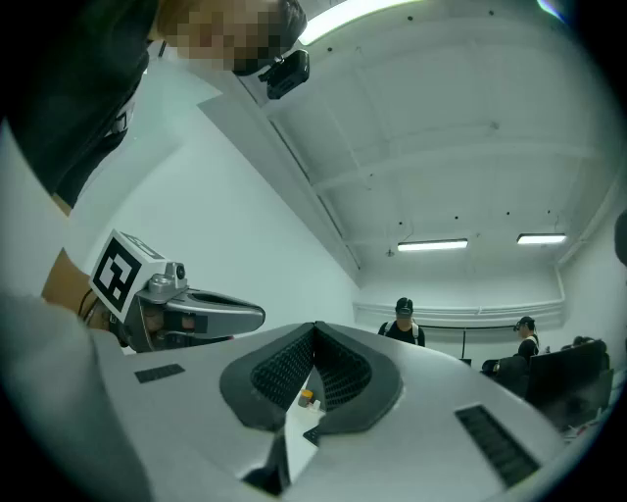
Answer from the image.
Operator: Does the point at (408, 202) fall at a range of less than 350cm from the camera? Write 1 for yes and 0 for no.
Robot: 1
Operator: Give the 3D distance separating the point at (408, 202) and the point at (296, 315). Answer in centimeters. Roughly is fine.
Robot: 252
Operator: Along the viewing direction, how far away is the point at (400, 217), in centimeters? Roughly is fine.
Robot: 253
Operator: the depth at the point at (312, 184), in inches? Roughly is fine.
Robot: 98
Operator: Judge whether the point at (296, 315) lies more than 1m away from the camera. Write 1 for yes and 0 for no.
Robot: 1
